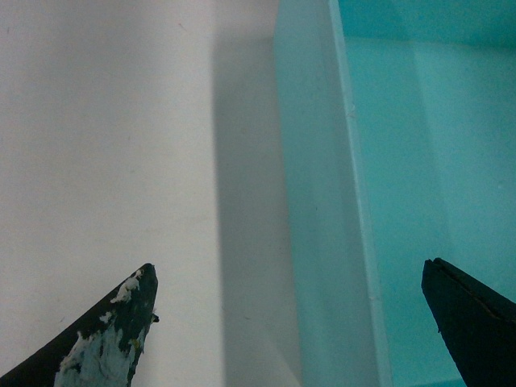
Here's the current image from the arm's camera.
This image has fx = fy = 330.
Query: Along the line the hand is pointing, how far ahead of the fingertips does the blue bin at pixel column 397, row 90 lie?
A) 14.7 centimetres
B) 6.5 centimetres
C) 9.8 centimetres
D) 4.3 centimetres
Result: A)
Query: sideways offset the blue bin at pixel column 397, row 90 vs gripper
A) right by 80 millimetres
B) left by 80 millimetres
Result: A)
